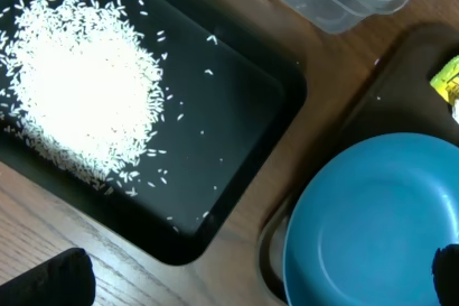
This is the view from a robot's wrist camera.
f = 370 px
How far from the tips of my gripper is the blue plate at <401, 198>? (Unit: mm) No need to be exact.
280 millimetres in a straight line.
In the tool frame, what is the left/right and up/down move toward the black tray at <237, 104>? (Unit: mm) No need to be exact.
To center the black tray at <237, 104> on the tool axis, the gripper moves 21 millimetres to the left and 44 millimetres down.
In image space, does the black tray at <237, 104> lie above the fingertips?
Yes.
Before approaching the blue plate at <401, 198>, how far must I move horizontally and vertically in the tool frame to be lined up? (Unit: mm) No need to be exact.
Move the gripper 132 millimetres to the right and 129 millimetres down.
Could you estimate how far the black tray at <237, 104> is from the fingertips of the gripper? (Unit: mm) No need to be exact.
approx 239 millimetres
